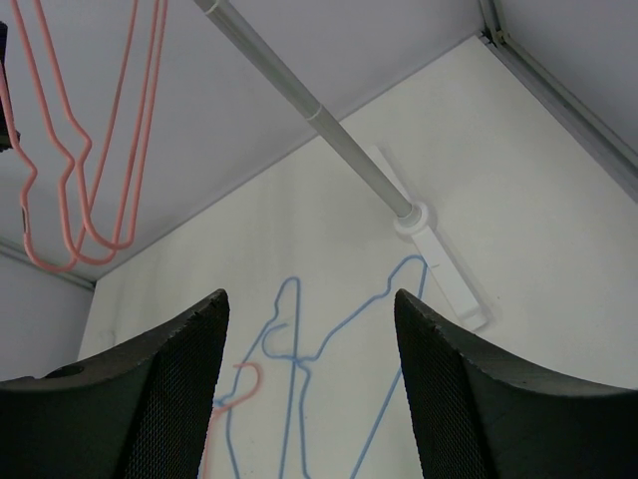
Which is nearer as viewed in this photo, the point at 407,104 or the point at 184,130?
the point at 407,104

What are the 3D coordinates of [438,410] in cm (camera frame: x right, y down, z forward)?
(2.9, 4.1, 9.6)

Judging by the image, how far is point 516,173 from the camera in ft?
1.744

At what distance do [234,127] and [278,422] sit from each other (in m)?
0.583

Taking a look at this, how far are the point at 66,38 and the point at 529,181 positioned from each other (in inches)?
30.41

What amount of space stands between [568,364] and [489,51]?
21.28 inches

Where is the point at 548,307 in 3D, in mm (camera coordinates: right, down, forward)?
(255, 72, 429)

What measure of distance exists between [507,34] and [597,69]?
0.927 ft

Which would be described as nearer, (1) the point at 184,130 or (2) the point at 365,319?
(2) the point at 365,319

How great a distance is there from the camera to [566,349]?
0.400 metres

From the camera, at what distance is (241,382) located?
2.038 feet

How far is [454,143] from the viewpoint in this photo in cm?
62.0

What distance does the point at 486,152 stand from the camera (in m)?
0.577

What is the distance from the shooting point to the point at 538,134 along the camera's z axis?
0.543 m

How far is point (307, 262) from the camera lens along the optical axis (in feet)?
2.197

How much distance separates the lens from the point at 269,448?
21.06 inches

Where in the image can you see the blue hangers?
(300, 360)

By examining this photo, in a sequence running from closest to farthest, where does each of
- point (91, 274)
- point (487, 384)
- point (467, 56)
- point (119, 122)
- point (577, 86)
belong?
point (487, 384)
point (577, 86)
point (467, 56)
point (119, 122)
point (91, 274)
